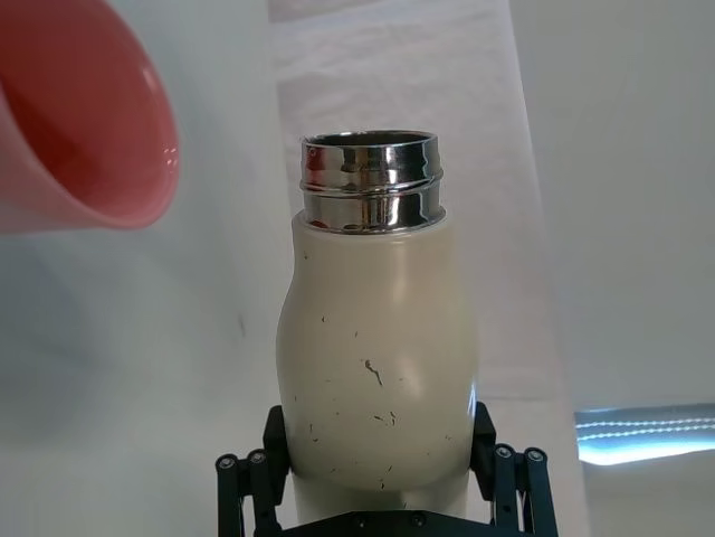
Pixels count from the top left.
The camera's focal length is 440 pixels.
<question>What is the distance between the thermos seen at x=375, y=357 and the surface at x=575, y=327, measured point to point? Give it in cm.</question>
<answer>Approximately 70.8 cm</answer>
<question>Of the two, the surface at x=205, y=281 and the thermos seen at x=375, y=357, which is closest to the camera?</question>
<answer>The thermos seen at x=375, y=357</answer>
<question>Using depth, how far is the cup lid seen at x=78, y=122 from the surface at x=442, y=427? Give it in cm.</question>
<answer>Approximately 15.9 cm</answer>
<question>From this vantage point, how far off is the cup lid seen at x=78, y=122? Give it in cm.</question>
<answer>Approximately 14.9 cm</answer>
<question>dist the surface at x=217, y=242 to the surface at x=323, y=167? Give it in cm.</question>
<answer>Approximately 25.0 cm</answer>
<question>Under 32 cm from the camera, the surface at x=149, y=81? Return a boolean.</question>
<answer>True</answer>
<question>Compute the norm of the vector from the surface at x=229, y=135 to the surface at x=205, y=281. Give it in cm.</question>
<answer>Approximately 15.1 cm</answer>
